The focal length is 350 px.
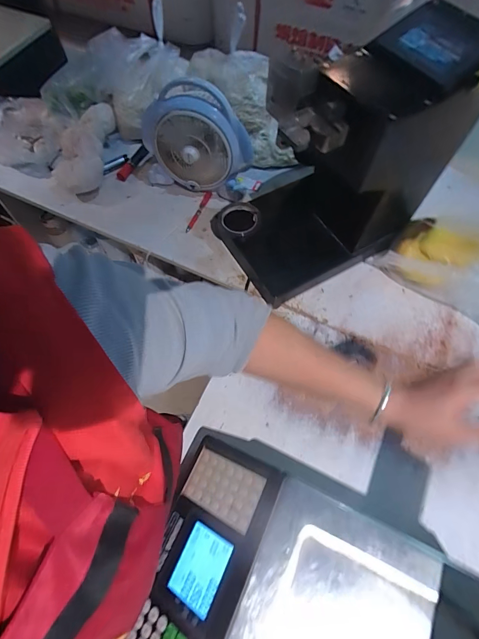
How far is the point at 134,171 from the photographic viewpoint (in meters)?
0.894

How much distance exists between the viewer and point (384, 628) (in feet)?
1.345

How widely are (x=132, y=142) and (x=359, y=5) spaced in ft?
5.032

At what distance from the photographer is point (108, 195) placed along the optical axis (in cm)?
90.6

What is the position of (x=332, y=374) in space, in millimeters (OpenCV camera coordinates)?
(109, 63, 415)

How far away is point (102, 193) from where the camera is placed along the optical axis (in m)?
0.896

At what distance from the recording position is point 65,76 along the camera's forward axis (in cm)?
85.2

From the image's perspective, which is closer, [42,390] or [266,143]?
[42,390]

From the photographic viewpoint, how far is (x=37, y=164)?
0.875 meters

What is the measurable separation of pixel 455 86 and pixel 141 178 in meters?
0.721

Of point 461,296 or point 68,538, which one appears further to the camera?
point 461,296

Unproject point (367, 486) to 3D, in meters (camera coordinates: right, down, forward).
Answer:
(0.215, 0.281, 0.614)

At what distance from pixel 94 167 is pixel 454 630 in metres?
1.023

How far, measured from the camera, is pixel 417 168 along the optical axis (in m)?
0.578

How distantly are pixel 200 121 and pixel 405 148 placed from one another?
436 mm

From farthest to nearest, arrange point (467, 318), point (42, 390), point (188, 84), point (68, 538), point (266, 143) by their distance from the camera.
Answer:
point (266, 143) > point (467, 318) > point (188, 84) > point (68, 538) > point (42, 390)

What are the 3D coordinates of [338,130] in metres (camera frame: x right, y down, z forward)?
(0.138, -0.265, 0.472)

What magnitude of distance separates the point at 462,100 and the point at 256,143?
0.544 meters

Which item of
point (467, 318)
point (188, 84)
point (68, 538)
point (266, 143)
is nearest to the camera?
point (68, 538)

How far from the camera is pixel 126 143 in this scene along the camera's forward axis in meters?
0.958

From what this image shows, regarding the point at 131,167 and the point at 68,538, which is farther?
the point at 131,167

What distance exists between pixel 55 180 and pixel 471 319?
103.1cm

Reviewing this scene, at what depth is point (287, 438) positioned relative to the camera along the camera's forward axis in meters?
0.641
